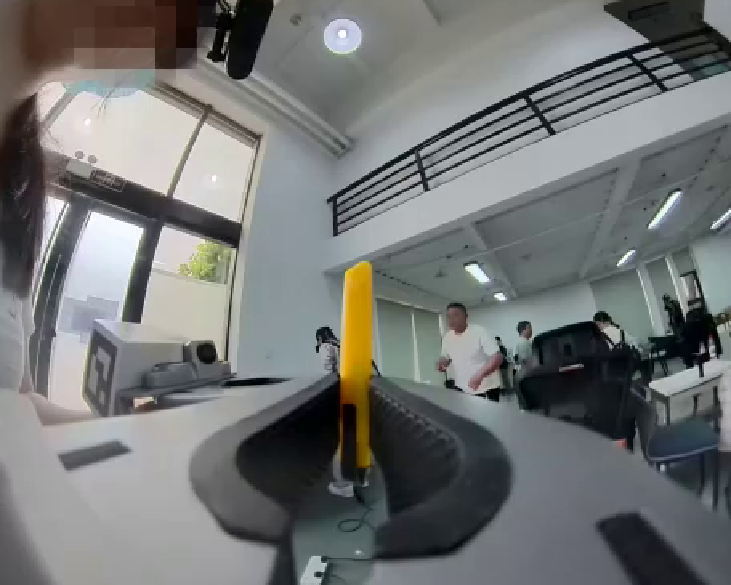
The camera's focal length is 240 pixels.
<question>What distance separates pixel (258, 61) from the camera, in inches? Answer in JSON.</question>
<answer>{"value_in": 103.5}</answer>
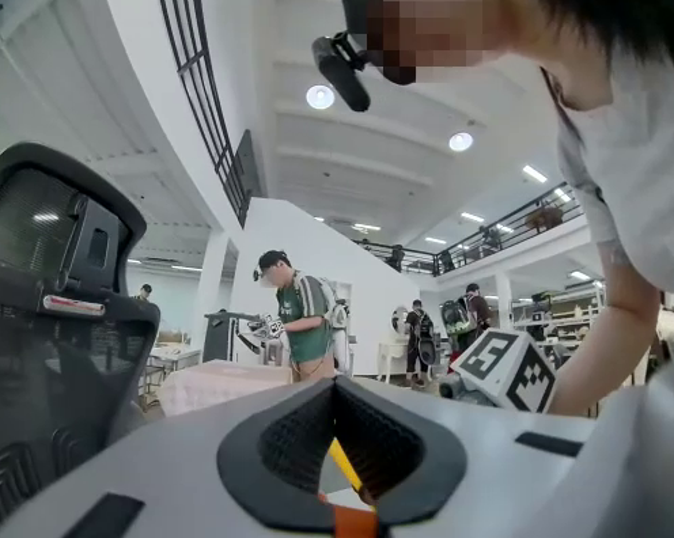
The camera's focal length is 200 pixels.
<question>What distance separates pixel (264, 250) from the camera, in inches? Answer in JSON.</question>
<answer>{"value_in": 151.8}</answer>
